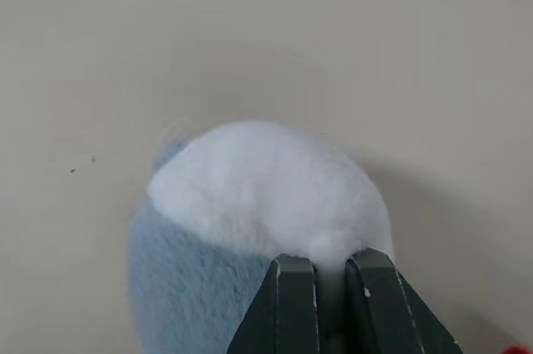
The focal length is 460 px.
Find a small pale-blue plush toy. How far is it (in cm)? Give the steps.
Pixel: (251, 192)
Edges: (142, 348), (333, 147)
Apparent size = √((333 - 142)² + (348 - 147)²) = 277 px
Real size ≈ 6.2 cm
Distance from the camera = focal length · real size / apparent size = 460 · 6.2 / 277 = 10.3 cm
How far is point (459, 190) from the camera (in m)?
0.163
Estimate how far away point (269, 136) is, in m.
0.105
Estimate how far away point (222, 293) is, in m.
0.097
